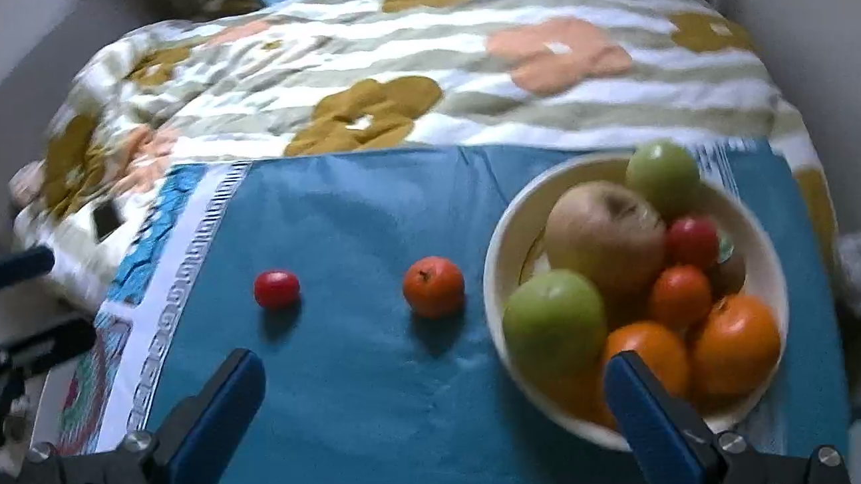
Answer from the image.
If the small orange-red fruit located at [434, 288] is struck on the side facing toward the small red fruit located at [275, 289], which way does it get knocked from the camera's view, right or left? right
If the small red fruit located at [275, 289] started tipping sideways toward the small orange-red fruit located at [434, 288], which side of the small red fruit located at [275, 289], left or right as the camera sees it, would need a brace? right
